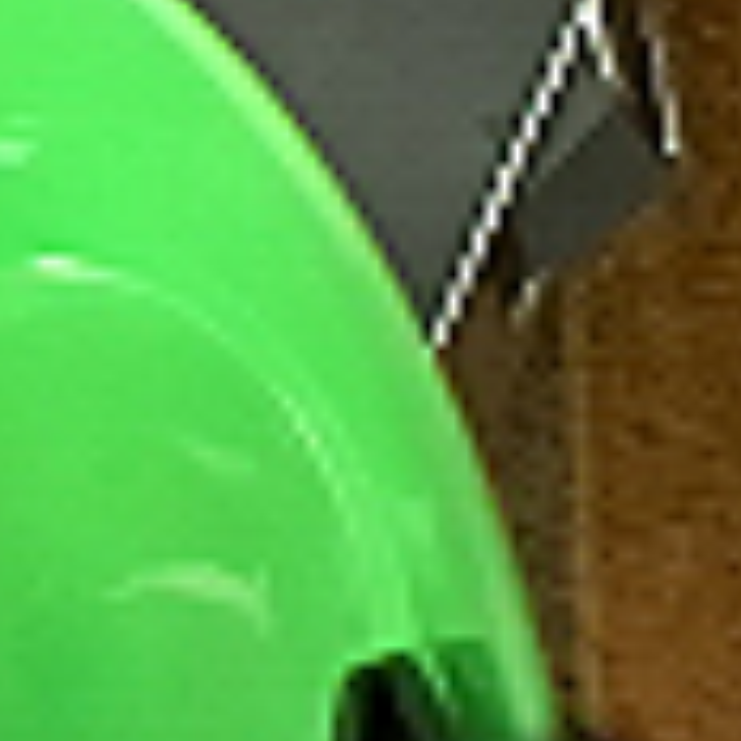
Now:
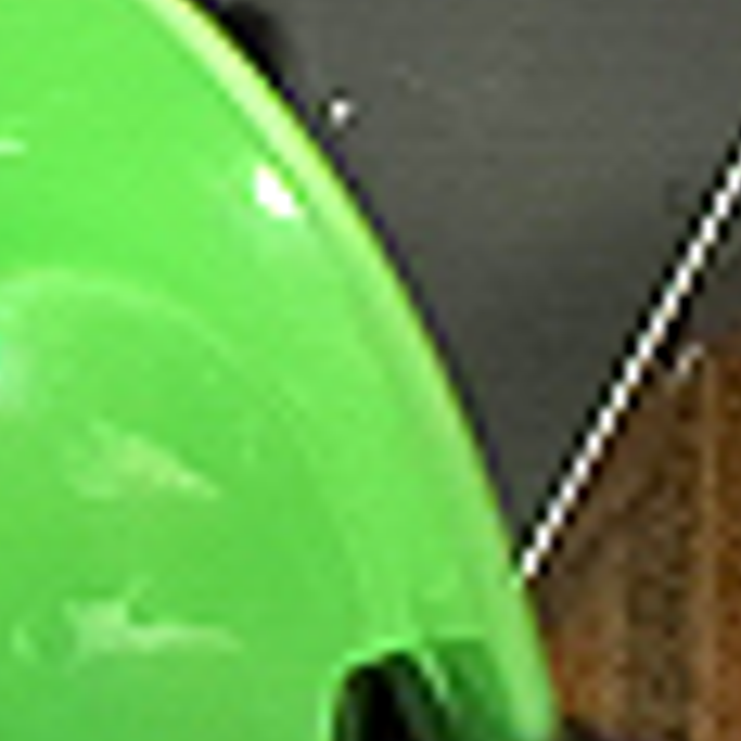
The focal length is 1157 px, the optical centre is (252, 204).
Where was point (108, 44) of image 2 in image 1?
moved
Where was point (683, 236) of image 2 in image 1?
[494, 160]
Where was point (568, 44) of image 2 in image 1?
out of view
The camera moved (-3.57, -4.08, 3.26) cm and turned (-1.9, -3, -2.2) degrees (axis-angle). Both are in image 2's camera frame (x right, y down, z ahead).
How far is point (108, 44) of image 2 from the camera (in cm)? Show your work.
Same point in image 1: it moved, so can't triangulate
Estimated depth ≈ 14.4 cm
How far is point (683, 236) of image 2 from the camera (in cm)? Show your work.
Same point in image 1: (494, 160)
Lens distortion: small
With the camera's turn undone = (494, 160) rotated by (1.9, 3, 2.2) degrees = (561, 131)
Parallax in x = 561 - 683 = -122 px
Pixels from centre = 561 - 252 = 309 px
Depth = (focal length × move right - pixels from centre × move ahead) / parallax = (1157 × (-3.57) - 309 × 3.26) / (-122) = (-4130.49 - 1007.34) / (-122) = -5137.83 / (-122) = 42.1 cm
